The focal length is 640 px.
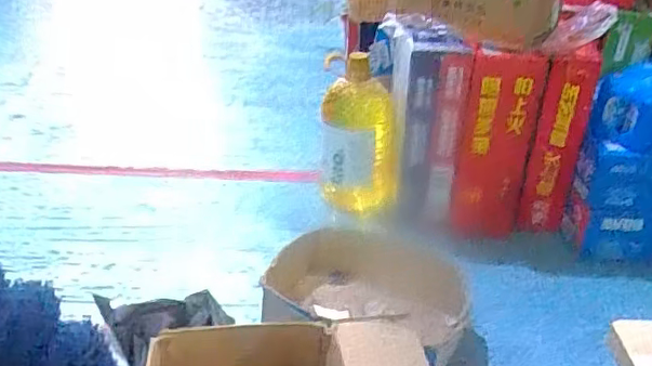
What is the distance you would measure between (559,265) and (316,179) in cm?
58.0

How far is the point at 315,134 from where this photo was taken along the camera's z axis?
174.7 cm

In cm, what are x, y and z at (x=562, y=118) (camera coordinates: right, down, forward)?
(47.9, -13.0, 128.7)

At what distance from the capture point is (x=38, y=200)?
1480 mm

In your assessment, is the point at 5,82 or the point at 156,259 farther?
the point at 5,82

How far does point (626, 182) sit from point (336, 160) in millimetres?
612

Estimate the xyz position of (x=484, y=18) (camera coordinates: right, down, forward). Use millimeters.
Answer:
(308, -318, 1233)

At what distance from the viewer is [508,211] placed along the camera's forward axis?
1.34 meters

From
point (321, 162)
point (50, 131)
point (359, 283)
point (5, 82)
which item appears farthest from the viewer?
point (5, 82)

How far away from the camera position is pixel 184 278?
1.25 metres

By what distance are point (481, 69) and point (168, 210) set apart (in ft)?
2.42

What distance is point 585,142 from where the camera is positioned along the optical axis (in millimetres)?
1307

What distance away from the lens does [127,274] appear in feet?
4.13

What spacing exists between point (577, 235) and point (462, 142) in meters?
0.33

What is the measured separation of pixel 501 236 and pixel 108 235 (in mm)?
846

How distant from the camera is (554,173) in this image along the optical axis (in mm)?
1346

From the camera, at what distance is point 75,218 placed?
1456 mm

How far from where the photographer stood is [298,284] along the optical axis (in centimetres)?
118.5

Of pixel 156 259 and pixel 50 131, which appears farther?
pixel 50 131

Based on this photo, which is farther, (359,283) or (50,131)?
(50,131)

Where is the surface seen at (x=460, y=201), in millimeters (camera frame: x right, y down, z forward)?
(281, 40, 1330)

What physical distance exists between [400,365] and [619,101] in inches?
29.26

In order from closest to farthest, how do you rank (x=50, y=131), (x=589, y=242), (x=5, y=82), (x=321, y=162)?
(x=589, y=242) → (x=321, y=162) → (x=50, y=131) → (x=5, y=82)
